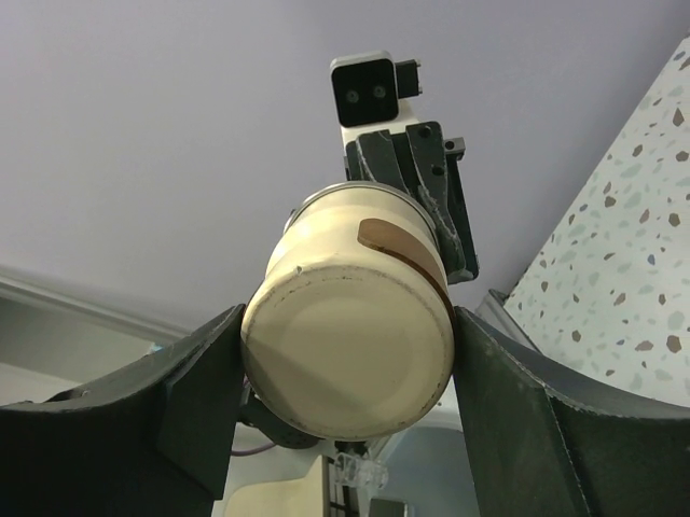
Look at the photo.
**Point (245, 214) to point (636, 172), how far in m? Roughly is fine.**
0.60 m or so.

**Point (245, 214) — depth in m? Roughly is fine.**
0.70 m or so.

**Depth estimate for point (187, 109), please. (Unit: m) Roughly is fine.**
It's 0.62 m away.

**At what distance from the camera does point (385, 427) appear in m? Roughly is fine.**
0.13 m, roughly.

